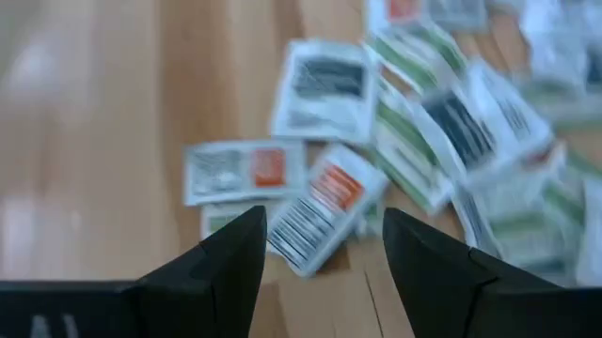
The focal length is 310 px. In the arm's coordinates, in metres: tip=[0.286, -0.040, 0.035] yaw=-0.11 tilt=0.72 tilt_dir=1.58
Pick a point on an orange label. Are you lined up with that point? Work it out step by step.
Orange label: pixel (337, 191)
Where the gripper would land if it went straight down: (333, 237)
Error right in the picture ≈ 0.003 m
Error up in the picture ≈ 0.022 m
Picture right, in the arm's axes = (cos(yaw), sin(yaw)) = (cos(-0.11), sin(-0.11)) = (0.994, -0.110)
Picture up, in the arm's axes = (-sin(yaw), cos(yaw)) = (0.110, 0.994)
Move = error right × picture right + error up × picture up = 0.003 × (0.994, -0.110) + 0.022 × (0.110, 0.994) = (0.005, 0.022) m
Goal = tip + move = (0.286, -0.040) + (0.005, 0.022) = (0.291, -0.018) m
Distance to move = √(0.005² + 0.022²) = 0.023 m
Lined up (within 0.02 m)? 0.023 ≥ 0.02, so no
